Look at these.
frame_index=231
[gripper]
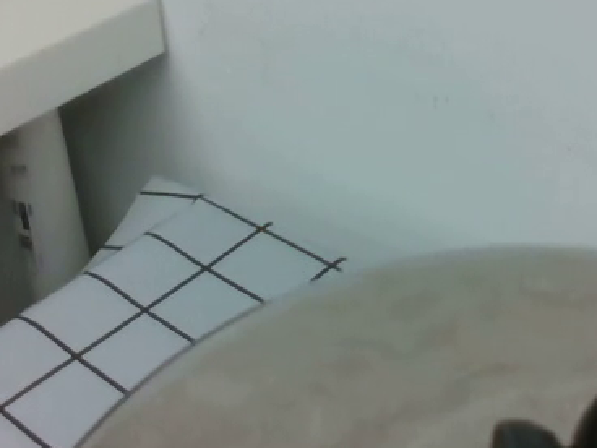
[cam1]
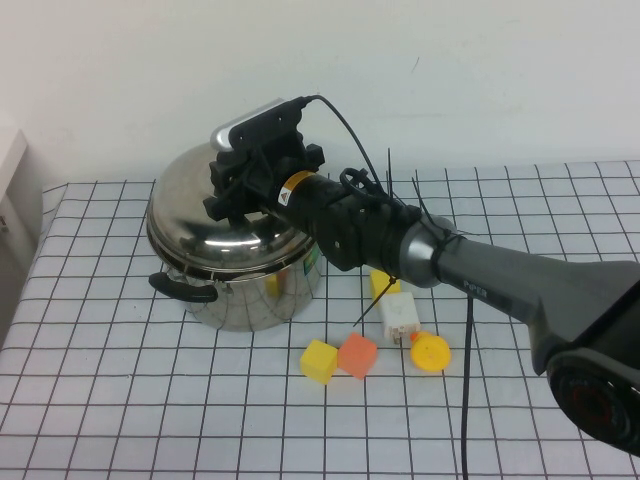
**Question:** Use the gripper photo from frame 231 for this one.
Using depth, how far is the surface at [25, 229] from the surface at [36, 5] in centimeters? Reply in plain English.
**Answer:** About 13.7 centimetres apart.

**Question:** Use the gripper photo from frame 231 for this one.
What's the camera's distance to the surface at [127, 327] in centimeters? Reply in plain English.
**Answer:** Looks like 44.2 centimetres.

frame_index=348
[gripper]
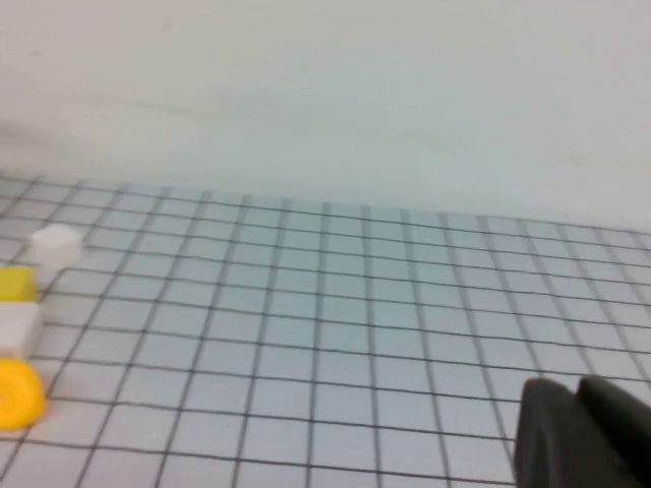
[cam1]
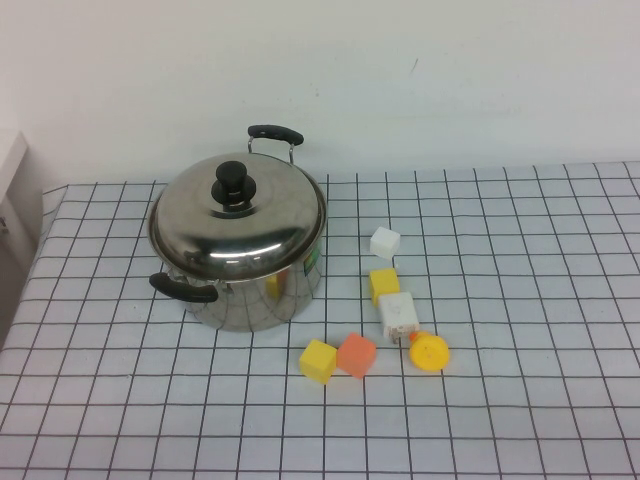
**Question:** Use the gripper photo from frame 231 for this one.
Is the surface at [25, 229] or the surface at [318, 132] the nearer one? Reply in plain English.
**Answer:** The surface at [318, 132], I think.

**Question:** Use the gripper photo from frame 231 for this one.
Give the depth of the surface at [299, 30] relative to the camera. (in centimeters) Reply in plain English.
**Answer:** Estimated at 46.6 centimetres.

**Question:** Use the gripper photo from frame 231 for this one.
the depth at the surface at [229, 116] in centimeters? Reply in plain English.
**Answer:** Around 52.9 centimetres.

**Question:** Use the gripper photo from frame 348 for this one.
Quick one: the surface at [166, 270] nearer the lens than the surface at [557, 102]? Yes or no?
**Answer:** Yes.

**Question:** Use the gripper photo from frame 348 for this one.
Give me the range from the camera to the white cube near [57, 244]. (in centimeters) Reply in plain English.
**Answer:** It's about 58.9 centimetres away.

